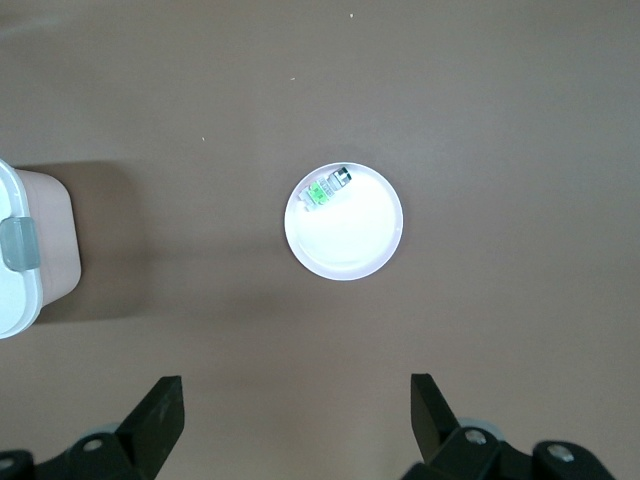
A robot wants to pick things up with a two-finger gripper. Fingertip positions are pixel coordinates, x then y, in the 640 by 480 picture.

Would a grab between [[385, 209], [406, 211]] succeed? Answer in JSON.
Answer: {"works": true}

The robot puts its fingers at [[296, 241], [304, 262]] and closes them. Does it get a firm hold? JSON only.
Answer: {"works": false, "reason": "too_narrow"}

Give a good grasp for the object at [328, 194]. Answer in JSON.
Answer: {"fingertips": [[291, 258], [309, 245]]}

